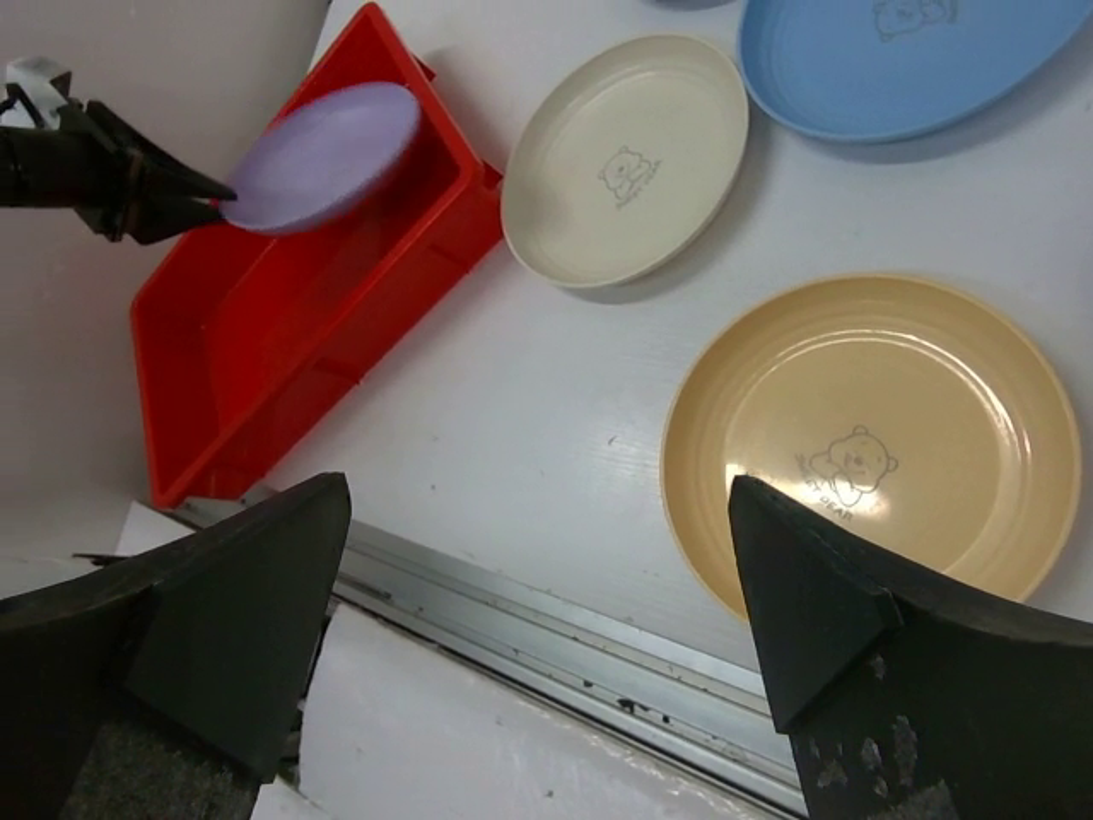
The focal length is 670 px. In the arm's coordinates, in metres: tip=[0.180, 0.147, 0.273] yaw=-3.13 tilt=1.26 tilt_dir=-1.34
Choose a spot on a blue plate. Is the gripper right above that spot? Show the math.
Blue plate: pixel (841, 69)
Spot straight below the gripper: (833, 568)
Offset right in the picture ~ 0.042 m
Offset up in the picture ~ 0.302 m
Picture right, in the arm's axes = (cos(yaw), sin(yaw)) = (cos(-3.13), sin(-3.13)) = (-1.000, -0.012)
Picture up, in the arm's axes = (-sin(yaw), cos(yaw)) = (0.012, -1.000)
Move = offset right * picture right + offset up * picture up = 0.042 * (-1.000, -0.012) + 0.302 * (0.012, -1.000) = (-0.038, -0.303) m
Target = tip + move = (0.180, 0.147) + (-0.038, -0.303) = (0.142, -0.156) m
Distance to move = sqrt((-0.038)**2 + (-0.303)**2) = 0.305 m
Lined up (within 0.02 m)? 0.305 >= 0.02, so no
